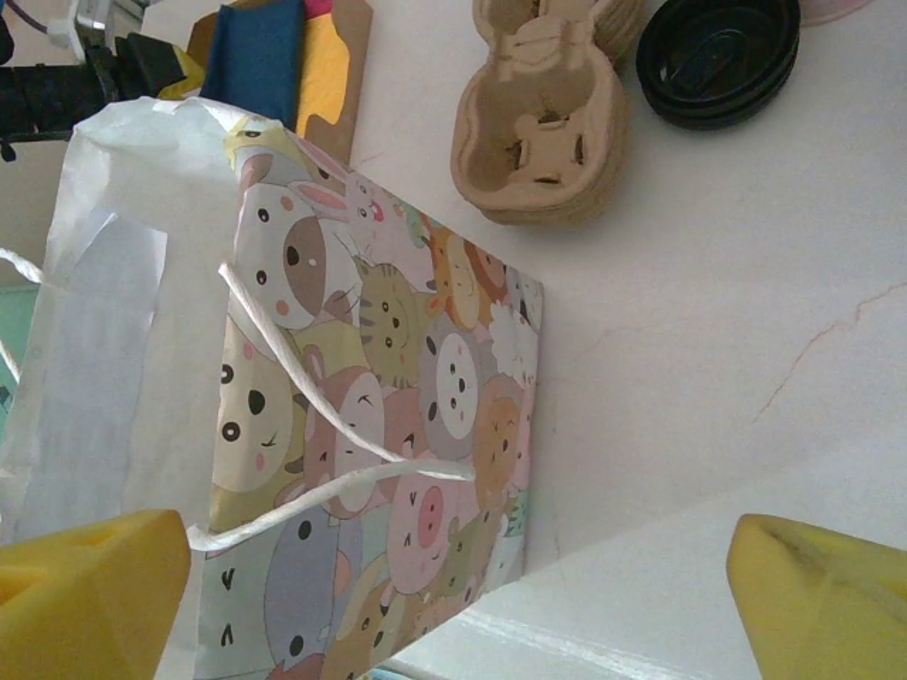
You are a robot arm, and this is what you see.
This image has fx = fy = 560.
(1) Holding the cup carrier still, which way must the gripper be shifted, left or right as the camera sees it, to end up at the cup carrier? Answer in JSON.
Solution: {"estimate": "right"}
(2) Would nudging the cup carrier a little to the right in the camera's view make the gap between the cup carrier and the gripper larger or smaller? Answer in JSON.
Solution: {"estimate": "larger"}
